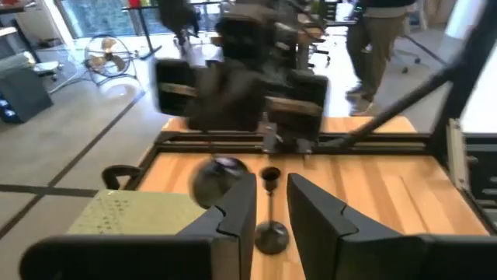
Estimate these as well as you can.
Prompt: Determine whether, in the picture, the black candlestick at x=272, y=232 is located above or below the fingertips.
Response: below

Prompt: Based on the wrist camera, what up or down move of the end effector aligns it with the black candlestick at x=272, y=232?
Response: down 26.9 centimeters

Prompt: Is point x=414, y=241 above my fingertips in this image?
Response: no

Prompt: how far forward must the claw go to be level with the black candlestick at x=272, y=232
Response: 29.6 centimeters

